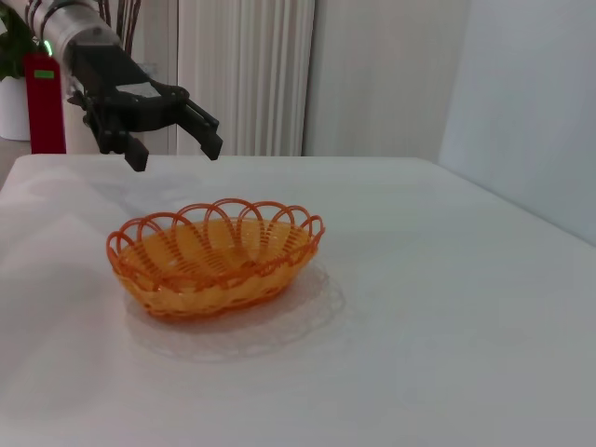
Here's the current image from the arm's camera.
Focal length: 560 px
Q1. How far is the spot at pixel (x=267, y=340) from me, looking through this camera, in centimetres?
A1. ~37.2 cm

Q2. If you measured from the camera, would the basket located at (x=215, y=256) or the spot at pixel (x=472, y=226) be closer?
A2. the basket located at (x=215, y=256)

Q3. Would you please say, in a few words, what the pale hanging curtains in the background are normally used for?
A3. Covering windows or giving privacy

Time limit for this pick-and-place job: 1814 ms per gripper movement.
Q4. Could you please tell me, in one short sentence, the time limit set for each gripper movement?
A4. The time limit for each gripper movement is 1814 ms.

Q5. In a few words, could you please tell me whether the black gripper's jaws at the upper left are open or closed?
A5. They are open

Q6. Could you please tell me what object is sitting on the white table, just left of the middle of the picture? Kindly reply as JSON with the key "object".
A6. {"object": "basket"}

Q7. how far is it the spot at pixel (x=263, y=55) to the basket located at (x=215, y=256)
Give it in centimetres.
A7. ~125.9 cm

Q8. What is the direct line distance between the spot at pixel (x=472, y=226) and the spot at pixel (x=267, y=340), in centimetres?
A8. ~33.3 cm

